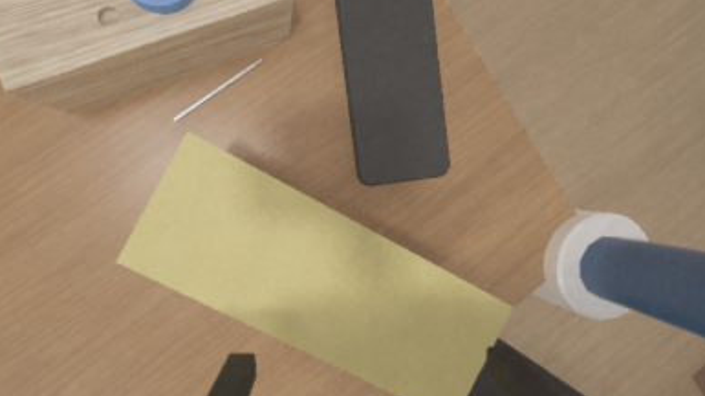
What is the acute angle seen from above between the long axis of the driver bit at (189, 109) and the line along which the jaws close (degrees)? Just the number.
35
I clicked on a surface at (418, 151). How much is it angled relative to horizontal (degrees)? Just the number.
0
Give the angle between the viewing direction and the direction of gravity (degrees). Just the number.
11
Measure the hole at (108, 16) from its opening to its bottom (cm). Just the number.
0.6
